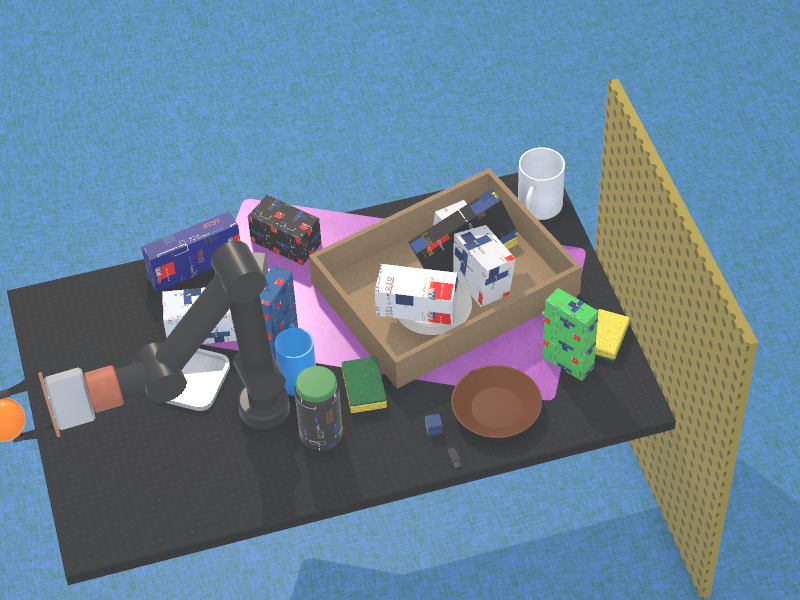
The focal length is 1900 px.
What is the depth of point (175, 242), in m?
3.497
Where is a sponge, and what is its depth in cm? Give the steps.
Pixel: (364, 384)
Edge pixels: (346, 388), (381, 381)
Apparent size = √((381 - 346)² + (388 - 381)²) = 36 px
Physical size ≈ 6.2 cm
Distance = focal length · physical size / apparent size = 1900 · 6.2 / 36 = 327.2 cm
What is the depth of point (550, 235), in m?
3.502
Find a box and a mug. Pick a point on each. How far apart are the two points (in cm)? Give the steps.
Box: pixel (570, 334), depth ≈ 330.6 cm
Mug: pixel (541, 182), depth ≈ 355.1 cm
Offset across the image ≈ 28.2 cm
Depth offset = 355.1 - 330.6 = 24.5 cm
Distance = √(offset across the image² + depth offset²) = √(28.2² + 24.5²) = 37.4 cm
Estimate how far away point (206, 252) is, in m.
3.531
